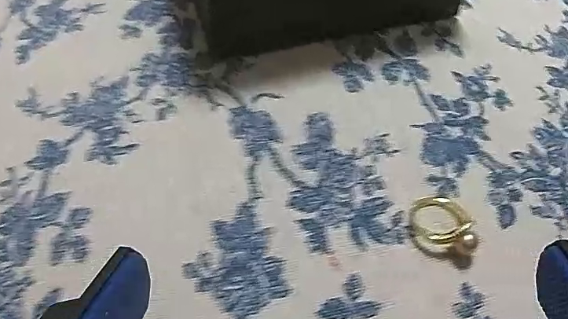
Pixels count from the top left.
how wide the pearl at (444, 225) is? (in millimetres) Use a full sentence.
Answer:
The estimated width of the pearl at (444, 225) is 26 millimetres.
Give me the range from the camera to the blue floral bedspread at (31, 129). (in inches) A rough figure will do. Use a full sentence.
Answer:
From the lens, the blue floral bedspread at (31, 129) is about 7 inches away.
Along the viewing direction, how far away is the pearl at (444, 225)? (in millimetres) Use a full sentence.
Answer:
The range from the camera to the pearl at (444, 225) is 160 millimetres.
